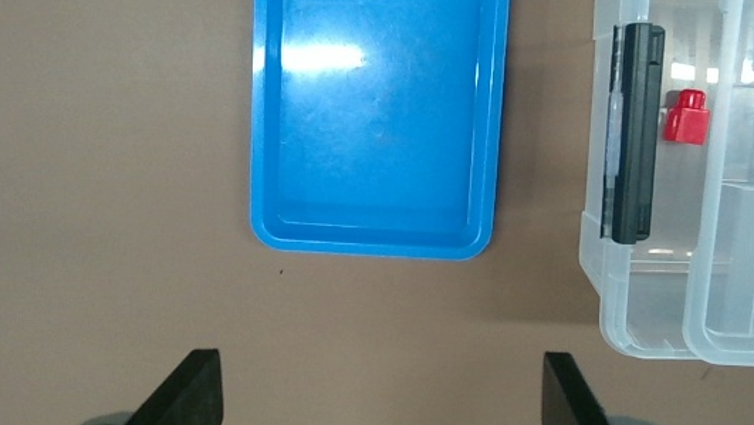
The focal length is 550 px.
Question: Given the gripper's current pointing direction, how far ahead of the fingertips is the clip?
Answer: The clip is 0.283 meters ahead.

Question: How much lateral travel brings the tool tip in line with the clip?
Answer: Maybe 0.186 meters to the right.

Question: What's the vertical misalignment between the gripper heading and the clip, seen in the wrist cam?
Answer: That's 0.072 meters up, gripper frame.

